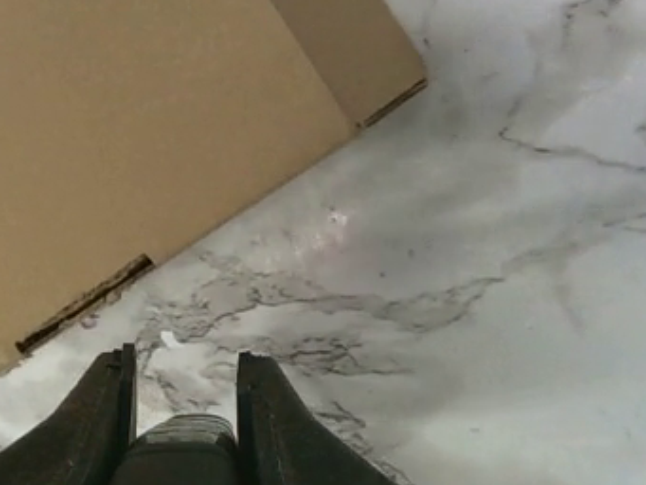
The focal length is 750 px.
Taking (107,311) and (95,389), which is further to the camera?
(107,311)

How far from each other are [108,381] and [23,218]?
0.081m

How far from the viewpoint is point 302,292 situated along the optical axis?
235mm

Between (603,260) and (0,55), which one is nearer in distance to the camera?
(0,55)

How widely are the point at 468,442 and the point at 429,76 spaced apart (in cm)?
11.2

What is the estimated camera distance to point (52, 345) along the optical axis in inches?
11.20

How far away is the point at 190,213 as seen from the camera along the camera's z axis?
0.165 meters

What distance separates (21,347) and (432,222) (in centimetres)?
12.0

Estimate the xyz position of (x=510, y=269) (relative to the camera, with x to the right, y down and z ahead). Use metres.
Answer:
(0.050, 0.008, 0.210)

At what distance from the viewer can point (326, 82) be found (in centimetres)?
14.7

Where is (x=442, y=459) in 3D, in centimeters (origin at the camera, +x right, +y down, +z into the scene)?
(3.7, 6.9, 23.9)

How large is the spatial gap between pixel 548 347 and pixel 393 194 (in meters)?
0.061

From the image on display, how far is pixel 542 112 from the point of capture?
0.633ft

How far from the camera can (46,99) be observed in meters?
0.167

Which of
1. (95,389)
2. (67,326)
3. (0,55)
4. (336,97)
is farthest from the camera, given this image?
(67,326)

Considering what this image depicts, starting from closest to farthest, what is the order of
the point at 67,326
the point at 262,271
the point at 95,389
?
the point at 95,389 < the point at 67,326 < the point at 262,271

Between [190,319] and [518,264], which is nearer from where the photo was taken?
[518,264]

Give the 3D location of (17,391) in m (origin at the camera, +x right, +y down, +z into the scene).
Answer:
(-0.130, 0.063, 0.301)

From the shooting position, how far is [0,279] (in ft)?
0.626

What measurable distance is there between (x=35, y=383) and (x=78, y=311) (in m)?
0.128

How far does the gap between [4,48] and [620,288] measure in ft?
0.540

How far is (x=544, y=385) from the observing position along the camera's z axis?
219 mm

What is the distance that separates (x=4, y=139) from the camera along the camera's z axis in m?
0.175
